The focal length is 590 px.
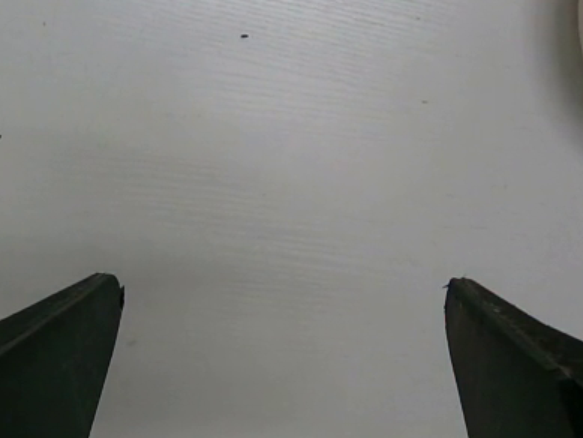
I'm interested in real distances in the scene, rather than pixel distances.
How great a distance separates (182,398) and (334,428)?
0.099 m

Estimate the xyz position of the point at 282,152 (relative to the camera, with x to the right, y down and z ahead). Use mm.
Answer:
(-5, -37, 329)

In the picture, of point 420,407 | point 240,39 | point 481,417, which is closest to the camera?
point 481,417

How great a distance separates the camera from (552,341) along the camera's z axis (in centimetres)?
9.8

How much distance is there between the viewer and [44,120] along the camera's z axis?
0.302 metres

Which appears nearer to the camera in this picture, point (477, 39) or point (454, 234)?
point (477, 39)

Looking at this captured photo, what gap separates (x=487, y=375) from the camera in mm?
114

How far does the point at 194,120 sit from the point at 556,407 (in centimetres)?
26.3

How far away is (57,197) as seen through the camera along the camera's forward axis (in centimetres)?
31.1

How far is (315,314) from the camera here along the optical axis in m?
0.353

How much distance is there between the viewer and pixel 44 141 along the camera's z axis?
30.4cm

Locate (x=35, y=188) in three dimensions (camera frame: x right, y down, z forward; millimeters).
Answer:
(-134, -16, 308)

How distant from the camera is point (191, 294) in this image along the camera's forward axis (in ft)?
1.102

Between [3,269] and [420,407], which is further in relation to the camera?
[420,407]

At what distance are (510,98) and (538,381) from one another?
0.294 m

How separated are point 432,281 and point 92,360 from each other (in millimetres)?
265

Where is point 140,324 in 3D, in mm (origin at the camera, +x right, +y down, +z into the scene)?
(-86, 60, 334)

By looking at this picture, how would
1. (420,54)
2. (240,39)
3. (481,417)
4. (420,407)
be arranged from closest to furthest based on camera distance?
(481,417)
(240,39)
(420,54)
(420,407)

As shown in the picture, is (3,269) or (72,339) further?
(3,269)

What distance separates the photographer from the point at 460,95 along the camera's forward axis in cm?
34.3

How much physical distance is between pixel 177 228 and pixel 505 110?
0.205 m

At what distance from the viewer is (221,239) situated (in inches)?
13.10

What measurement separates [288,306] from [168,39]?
0.163m
